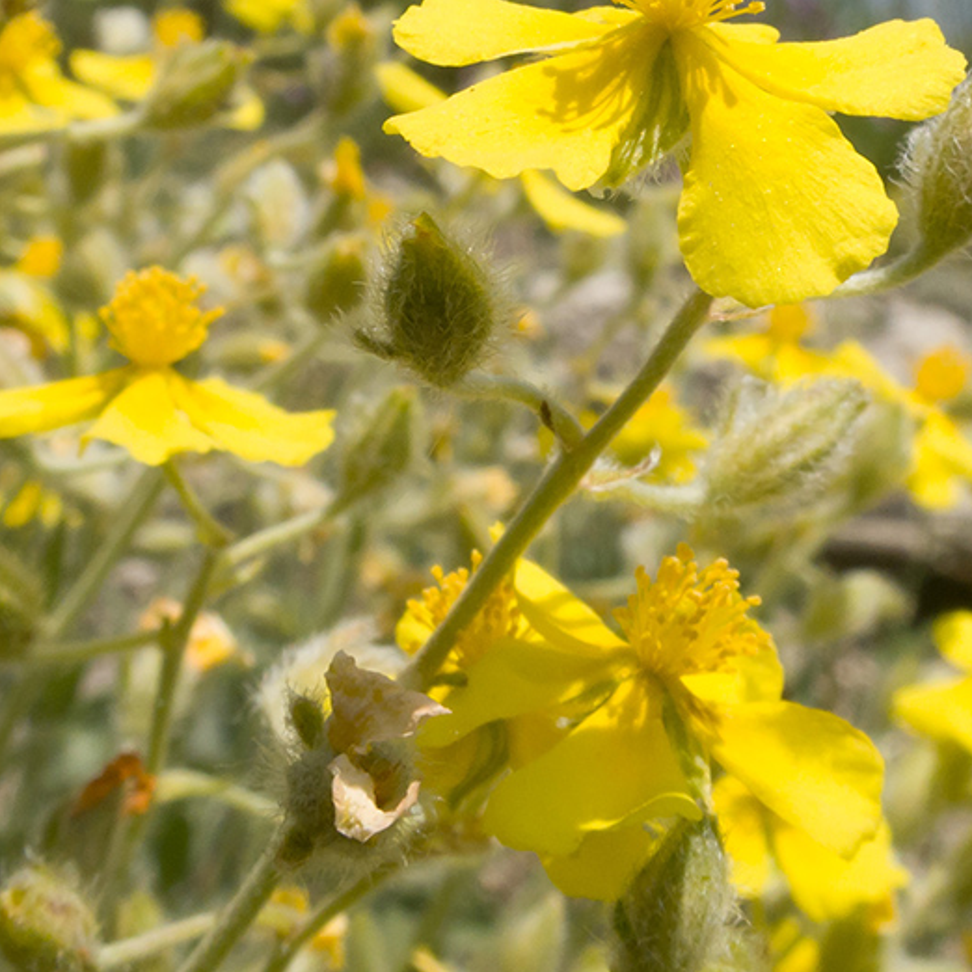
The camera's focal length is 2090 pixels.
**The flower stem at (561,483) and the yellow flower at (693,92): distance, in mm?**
18

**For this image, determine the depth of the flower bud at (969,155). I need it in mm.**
79

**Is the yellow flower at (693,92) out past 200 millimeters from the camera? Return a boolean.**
false

